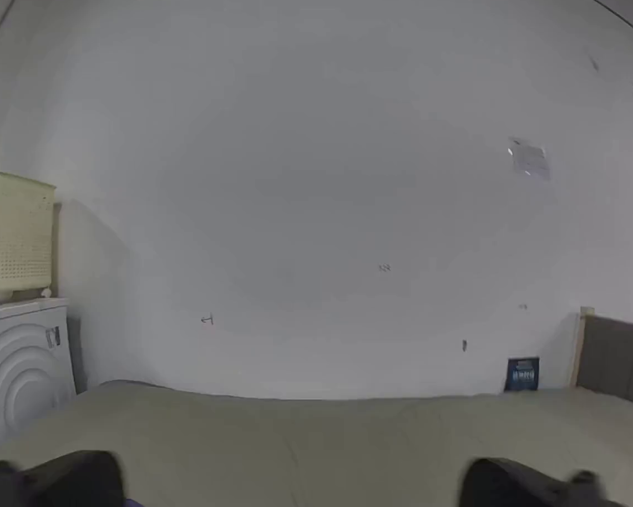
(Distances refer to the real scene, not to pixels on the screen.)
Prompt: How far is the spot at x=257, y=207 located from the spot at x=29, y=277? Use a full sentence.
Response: Between the spot at x=257, y=207 and the spot at x=29, y=277, the distance is 97.4 cm.

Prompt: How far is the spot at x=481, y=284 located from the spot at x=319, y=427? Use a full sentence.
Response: Between the spot at x=481, y=284 and the spot at x=319, y=427, the distance is 80.2 cm.

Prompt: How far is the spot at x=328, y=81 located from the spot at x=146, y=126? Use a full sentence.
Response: Between the spot at x=328, y=81 and the spot at x=146, y=126, the distance is 75.4 cm.

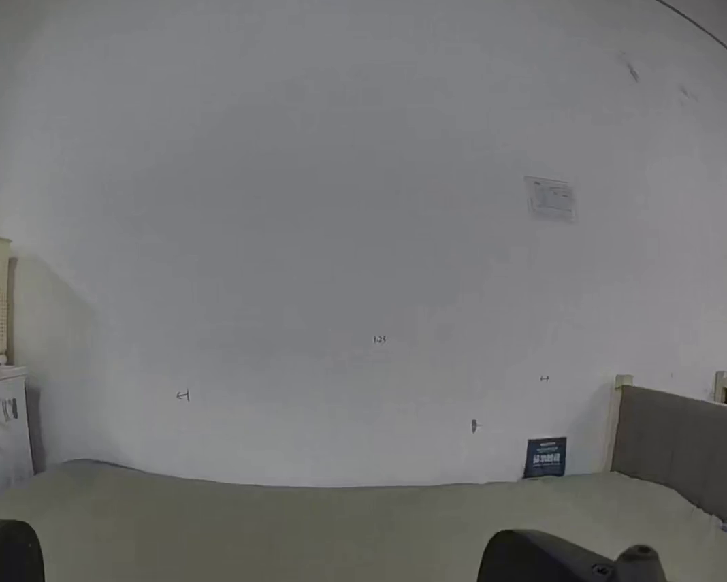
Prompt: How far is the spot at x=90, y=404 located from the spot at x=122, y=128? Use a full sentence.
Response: Between the spot at x=90, y=404 and the spot at x=122, y=128, the distance is 105.5 cm.

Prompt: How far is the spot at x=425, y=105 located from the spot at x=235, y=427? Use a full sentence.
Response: Between the spot at x=425, y=105 and the spot at x=235, y=427, the distance is 130.8 cm.

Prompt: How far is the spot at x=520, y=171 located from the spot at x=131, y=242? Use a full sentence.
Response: Between the spot at x=520, y=171 and the spot at x=131, y=242, the distance is 140.9 cm.

